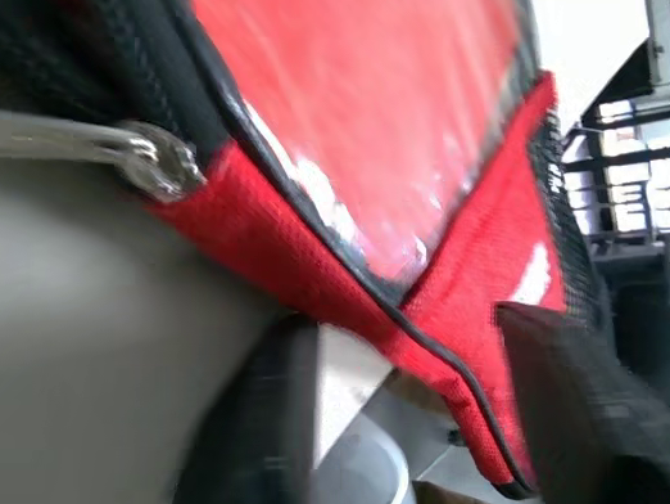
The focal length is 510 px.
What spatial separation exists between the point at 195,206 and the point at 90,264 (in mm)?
20

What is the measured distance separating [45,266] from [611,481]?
87 mm

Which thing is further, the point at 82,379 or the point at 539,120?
the point at 539,120

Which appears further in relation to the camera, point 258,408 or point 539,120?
point 539,120

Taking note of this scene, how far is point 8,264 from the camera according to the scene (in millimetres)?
74

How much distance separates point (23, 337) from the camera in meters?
0.076

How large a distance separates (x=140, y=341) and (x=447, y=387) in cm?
6.7

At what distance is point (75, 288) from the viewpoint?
8.0 centimetres

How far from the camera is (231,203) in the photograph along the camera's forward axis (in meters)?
0.075

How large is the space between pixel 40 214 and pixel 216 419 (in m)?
0.039

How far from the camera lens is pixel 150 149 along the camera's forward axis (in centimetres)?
7.0

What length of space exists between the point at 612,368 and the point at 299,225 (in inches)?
2.09

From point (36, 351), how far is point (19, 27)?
0.045 metres

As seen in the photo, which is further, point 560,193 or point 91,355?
point 560,193

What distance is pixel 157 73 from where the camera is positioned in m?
0.067

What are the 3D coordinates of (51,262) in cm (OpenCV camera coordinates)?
(-4.2, 0.2, 7.7)

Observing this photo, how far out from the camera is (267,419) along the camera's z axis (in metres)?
0.070

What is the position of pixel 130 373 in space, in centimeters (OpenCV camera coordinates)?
(-3.4, 2.0, 8.4)

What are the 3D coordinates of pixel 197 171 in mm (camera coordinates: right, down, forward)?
(-19, -11, 70)

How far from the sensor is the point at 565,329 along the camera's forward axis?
8.4 centimetres

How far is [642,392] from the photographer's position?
6.9cm
